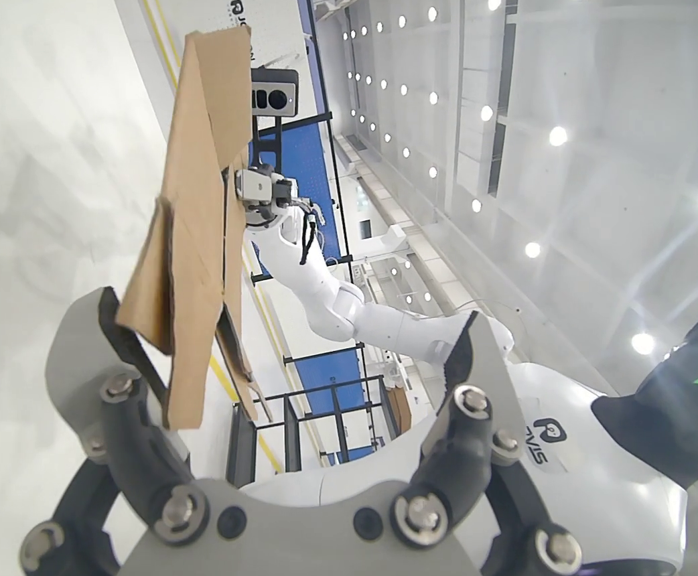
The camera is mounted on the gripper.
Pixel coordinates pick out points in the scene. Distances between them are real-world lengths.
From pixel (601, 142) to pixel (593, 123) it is 0.20 metres.
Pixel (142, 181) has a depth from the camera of 0.44 metres.
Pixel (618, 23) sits 2.82 metres from the camera.
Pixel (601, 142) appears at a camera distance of 3.32 metres.
